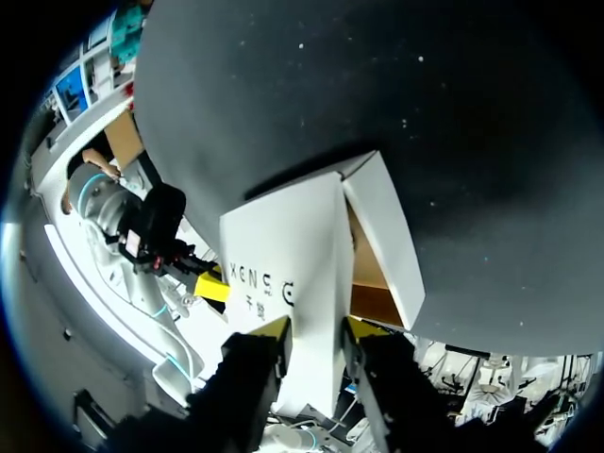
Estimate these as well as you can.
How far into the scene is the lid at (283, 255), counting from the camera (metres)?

0.133

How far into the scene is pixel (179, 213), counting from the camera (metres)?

0.218

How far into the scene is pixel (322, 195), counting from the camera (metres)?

0.102

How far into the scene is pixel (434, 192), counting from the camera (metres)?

0.100

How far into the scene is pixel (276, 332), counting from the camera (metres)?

0.091

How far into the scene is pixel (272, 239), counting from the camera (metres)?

0.143

